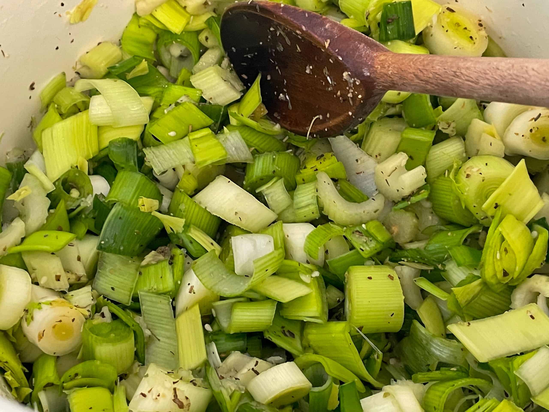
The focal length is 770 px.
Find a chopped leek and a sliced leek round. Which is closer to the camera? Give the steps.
Chopped leek: at (374, 299), depth ≈ 30.5 cm
Sliced leek round: at (456, 33), depth ≈ 33.6 cm
Comparison: 30.5 < 33.6
Closer to the camera: chopped leek
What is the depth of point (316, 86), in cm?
32.1
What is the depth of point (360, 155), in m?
0.346
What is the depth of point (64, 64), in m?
0.330
